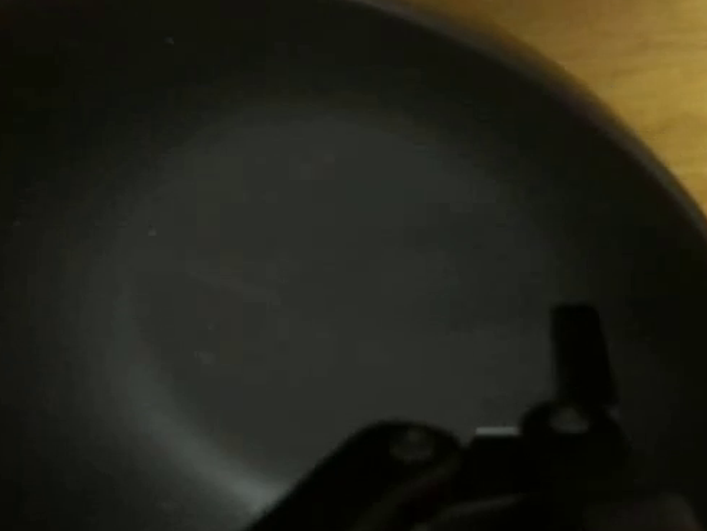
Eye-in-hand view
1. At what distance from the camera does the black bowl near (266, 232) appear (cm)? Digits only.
20.8
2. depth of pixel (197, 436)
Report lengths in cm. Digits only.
23.0
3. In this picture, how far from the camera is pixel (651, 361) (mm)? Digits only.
184
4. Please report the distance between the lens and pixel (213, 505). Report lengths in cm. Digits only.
23.2
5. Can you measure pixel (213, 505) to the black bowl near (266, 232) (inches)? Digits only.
2.5
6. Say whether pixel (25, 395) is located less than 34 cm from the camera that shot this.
Yes
